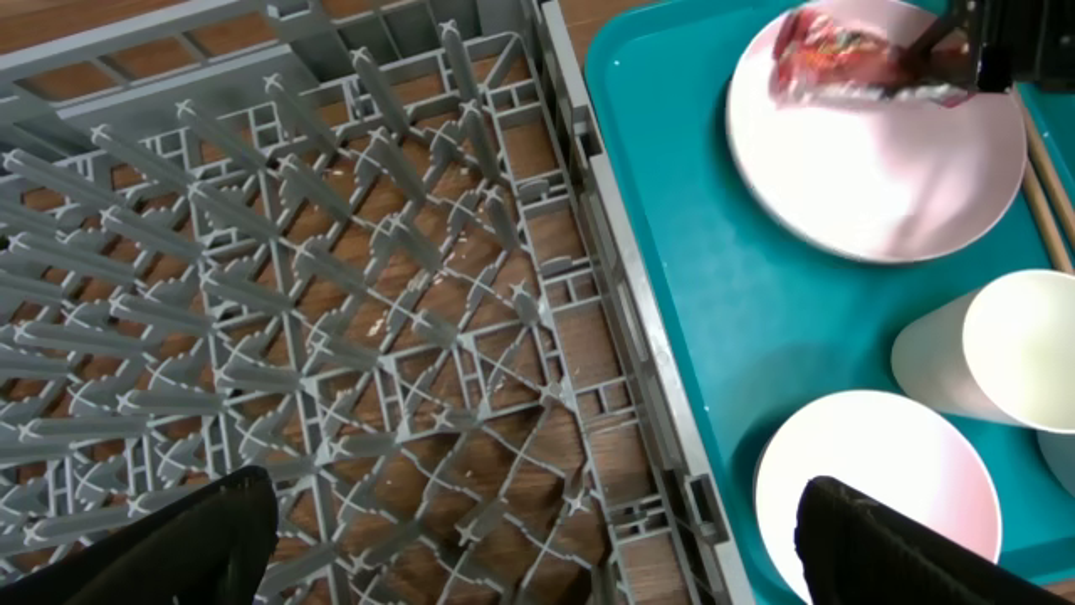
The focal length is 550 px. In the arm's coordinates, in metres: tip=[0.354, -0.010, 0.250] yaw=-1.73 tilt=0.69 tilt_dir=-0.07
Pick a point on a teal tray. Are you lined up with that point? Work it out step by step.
Teal tray: pixel (674, 219)
Going straight down, the gripper lands at: (565, 451)
Offset right in the picture ≈ 0.074 m
Offset up in the picture ≈ 0.150 m
Picture right, in the arm's axes = (cos(yaw), sin(yaw)) = (cos(-1.73), sin(-1.73)) = (-0.159, -0.987)
Picture up, in the arm's axes = (-sin(yaw), cos(yaw)) = (0.987, -0.159)
Move = offset right × picture right + offset up × picture up = 0.074 × (-0.159, -0.987) + 0.150 × (0.987, -0.159) = (0.136, -0.097) m
Goal = tip + move = (0.354, -0.010) + (0.136, -0.097) = (0.490, -0.107) m
Distance to move = √(0.136² + (-0.097)²) = 0.167 m
Lined up (within 0.02 m)? 0.167 ≥ 0.02, so no
